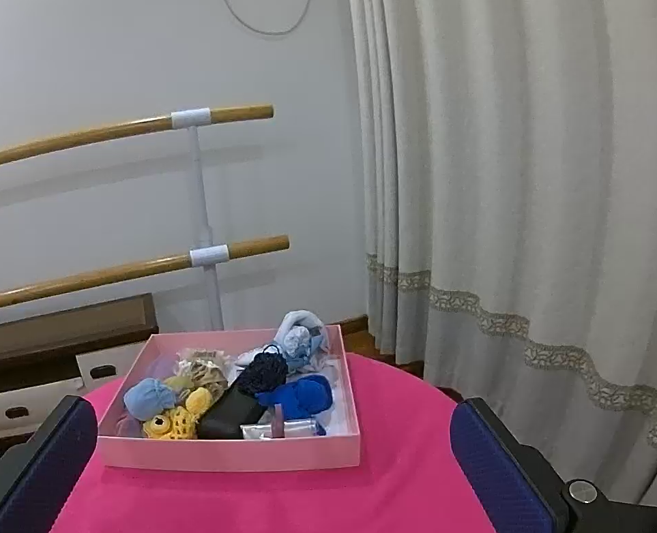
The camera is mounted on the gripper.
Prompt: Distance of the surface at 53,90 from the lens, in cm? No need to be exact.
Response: 118 cm.

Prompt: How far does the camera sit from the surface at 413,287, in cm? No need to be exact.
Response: 160 cm.

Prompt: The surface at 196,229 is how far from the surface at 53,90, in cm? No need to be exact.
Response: 79 cm.

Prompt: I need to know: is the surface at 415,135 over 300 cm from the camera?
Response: No.

